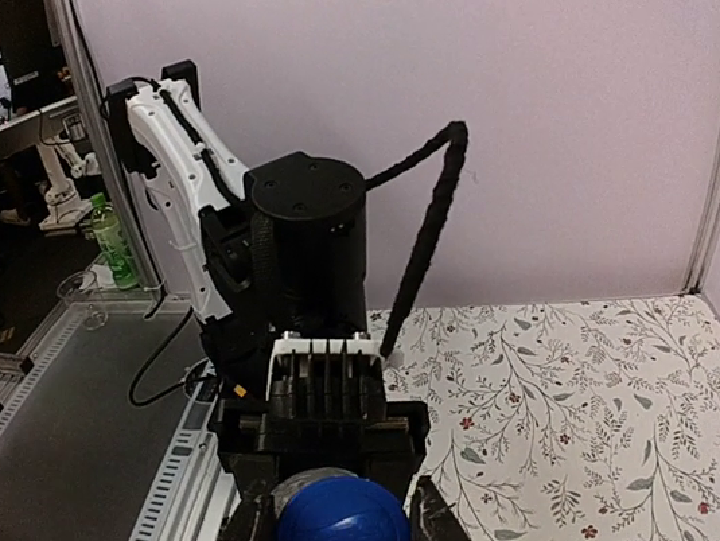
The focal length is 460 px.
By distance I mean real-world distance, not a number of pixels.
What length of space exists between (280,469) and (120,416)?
543mm

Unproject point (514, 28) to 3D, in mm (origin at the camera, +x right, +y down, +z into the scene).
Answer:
(213, -325, 540)

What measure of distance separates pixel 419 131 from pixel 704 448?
587 millimetres

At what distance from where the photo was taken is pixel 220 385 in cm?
63.9

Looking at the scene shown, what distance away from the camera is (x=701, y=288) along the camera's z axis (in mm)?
696

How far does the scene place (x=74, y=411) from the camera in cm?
60.7

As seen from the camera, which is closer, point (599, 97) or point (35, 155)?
point (599, 97)

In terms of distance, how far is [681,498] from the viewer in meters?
0.40

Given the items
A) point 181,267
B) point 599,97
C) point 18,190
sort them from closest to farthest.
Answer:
point 599,97 < point 181,267 < point 18,190

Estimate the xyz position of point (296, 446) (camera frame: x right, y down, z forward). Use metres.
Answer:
(-0.026, 0.074, 0.183)

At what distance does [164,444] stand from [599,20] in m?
0.83

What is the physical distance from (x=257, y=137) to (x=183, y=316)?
0.35m

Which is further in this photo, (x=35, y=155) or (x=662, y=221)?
(x=35, y=155)

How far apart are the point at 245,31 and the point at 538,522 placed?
28.29 inches

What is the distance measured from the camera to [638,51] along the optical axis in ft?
1.73

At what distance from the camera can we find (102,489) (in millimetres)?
492

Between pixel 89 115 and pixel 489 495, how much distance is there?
2.583 feet

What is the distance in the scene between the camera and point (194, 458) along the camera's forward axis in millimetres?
534

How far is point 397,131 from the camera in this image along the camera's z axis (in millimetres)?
641

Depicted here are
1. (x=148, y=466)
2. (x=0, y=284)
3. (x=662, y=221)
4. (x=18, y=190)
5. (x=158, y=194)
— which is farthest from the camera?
(x=18, y=190)

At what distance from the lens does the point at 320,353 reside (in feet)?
0.49

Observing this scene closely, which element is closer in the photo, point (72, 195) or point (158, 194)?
point (158, 194)

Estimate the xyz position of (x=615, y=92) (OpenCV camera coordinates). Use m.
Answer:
(0.376, -0.257, 0.566)
